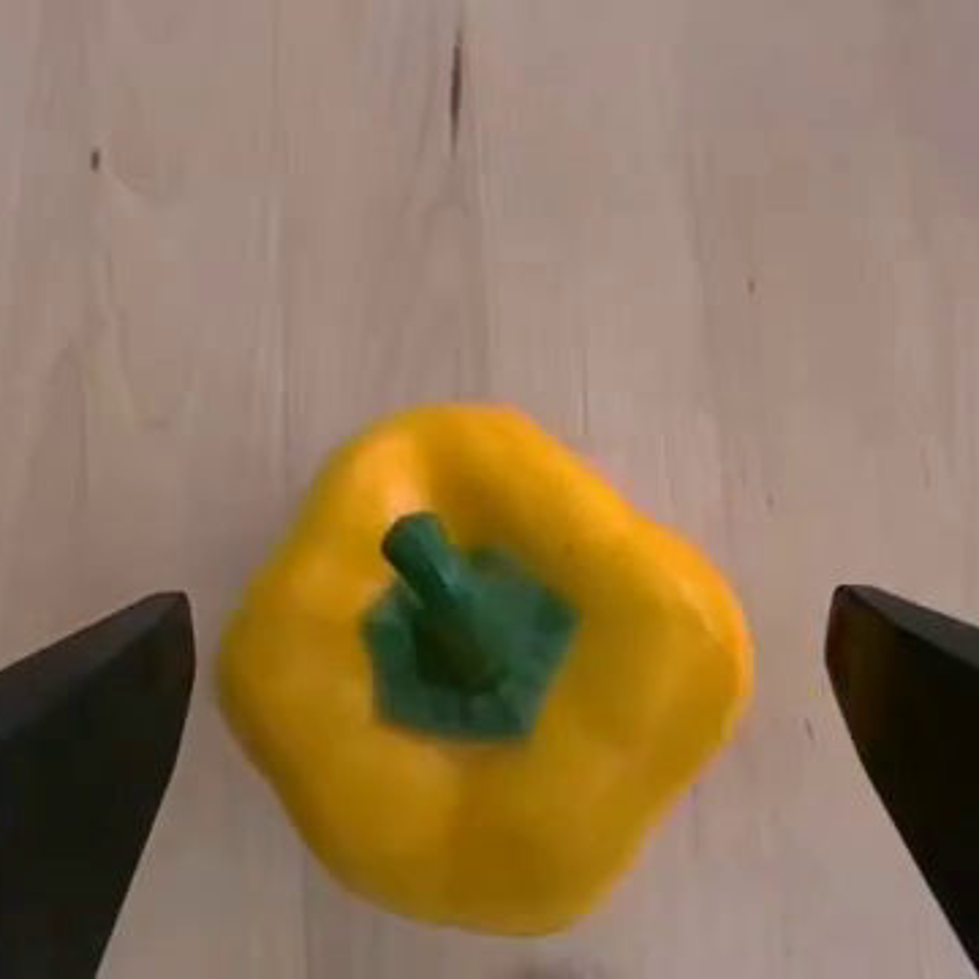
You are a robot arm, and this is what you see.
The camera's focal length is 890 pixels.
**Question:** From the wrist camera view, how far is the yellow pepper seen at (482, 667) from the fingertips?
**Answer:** roughly 5 millimetres

